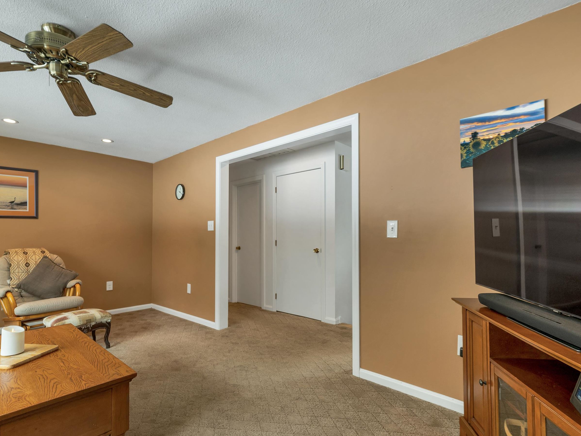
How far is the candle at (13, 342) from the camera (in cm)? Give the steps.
Edge pixels: (12, 325), (12, 355)
True size ~ 16.8 cm
Apparent size = 355 - 325 = 30 px
Focal length ~ 290 px
Distance from the camera = focal length * true size / apparent size = 290 * 16.8 / 30 = 162.4 cm
